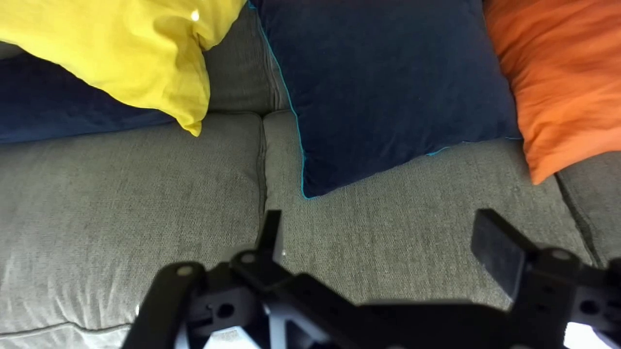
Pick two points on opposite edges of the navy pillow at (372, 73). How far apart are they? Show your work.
True span ≈ 35.6 cm
Opposite edges: (289, 96), (489, 42)
Span in pixels = √((489 - 289)² + (96 - 42)²) = 207 px
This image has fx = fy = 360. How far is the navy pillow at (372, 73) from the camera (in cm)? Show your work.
Depth = focal length · true span / span in pixels = 360 · 35.6 / 207 = 61.9 cm
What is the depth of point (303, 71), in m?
0.62
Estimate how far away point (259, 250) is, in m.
0.12
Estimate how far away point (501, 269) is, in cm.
13.8
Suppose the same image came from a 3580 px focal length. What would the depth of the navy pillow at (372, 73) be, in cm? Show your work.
Depth = focal length · true span / span in pixels = 3580 · 35.6 / 207 = 615.7 cm
